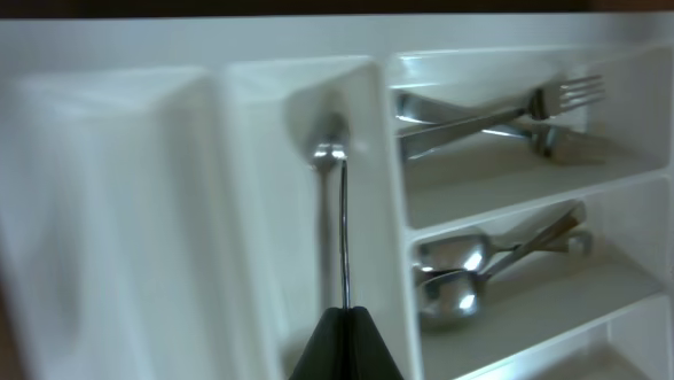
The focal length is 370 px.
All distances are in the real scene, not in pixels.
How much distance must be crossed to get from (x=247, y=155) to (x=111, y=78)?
7.8 cm

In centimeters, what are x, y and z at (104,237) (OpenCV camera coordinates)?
(-12.5, 2.5, 20.3)

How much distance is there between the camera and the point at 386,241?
211 mm

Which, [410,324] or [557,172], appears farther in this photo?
[557,172]

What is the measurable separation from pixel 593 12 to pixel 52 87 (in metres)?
0.381

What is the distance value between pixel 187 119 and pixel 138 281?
95 millimetres

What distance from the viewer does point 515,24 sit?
0.220 meters

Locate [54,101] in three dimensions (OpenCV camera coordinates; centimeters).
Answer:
(-12.5, -3.9, 16.9)

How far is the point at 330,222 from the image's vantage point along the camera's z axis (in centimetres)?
24.5

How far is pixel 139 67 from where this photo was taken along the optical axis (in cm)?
16.1

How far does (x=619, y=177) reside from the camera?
266 millimetres

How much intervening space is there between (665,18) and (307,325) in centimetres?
33.5

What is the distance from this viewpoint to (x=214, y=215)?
0.217 metres

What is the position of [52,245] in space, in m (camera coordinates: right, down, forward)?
(-0.121, 0.023, 0.161)

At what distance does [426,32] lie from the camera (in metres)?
0.201

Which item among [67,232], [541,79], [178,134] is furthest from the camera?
[541,79]

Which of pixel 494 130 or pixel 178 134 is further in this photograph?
pixel 494 130

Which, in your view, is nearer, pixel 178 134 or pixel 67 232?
pixel 67 232

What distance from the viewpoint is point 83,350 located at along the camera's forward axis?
0.547 ft

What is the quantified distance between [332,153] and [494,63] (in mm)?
132

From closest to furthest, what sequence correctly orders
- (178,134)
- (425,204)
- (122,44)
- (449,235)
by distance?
(122,44) → (178,134) → (425,204) → (449,235)

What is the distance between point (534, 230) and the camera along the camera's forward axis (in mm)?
297

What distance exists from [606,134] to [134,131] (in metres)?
0.351
